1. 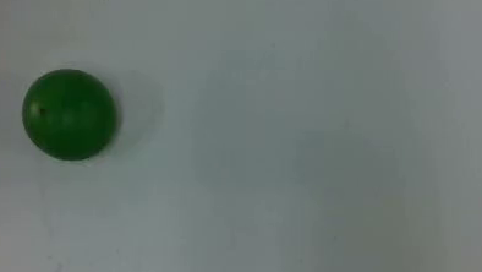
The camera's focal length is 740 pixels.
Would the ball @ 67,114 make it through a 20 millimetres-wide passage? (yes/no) no
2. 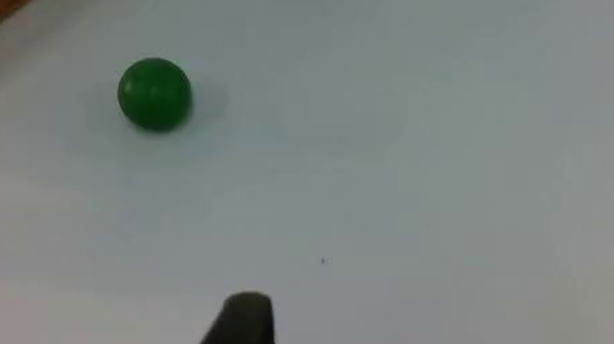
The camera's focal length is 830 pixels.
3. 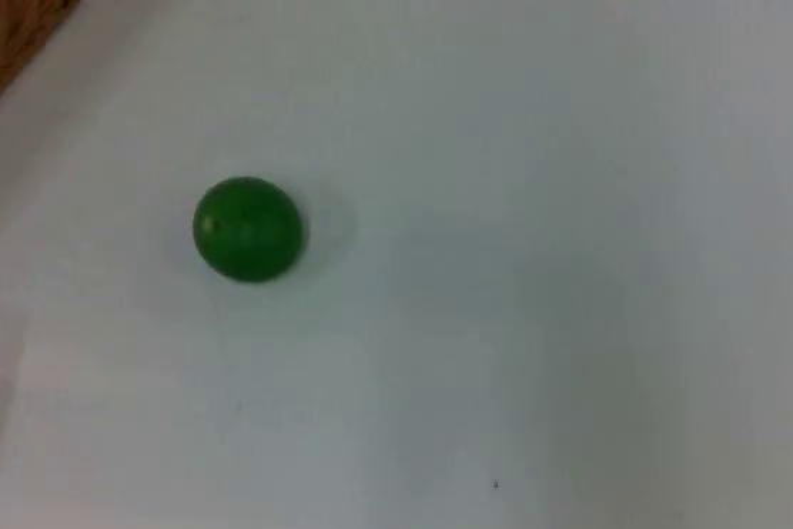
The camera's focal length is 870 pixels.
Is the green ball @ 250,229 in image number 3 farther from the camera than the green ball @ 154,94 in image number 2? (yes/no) no
